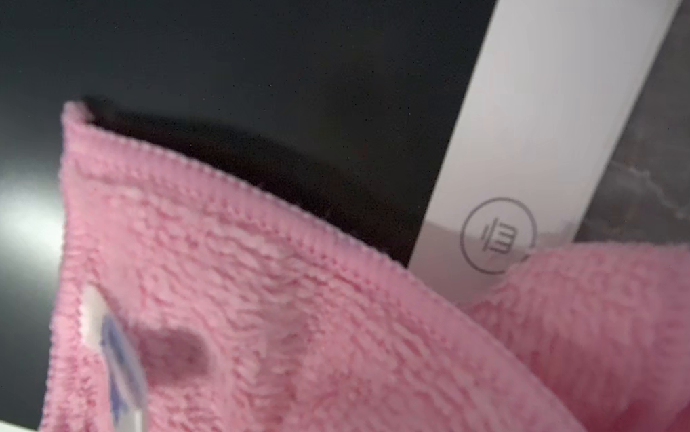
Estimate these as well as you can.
How far does pixel 61,184 lie from the point of view of this shot in mm? Just the number. -> 83
What's the distance to the pink cloth seen at 288,336 from the camera position in mm? Just the number. -> 81
How far away from the viewer does pixel 629,356 sit in mm? Just the number. -> 77
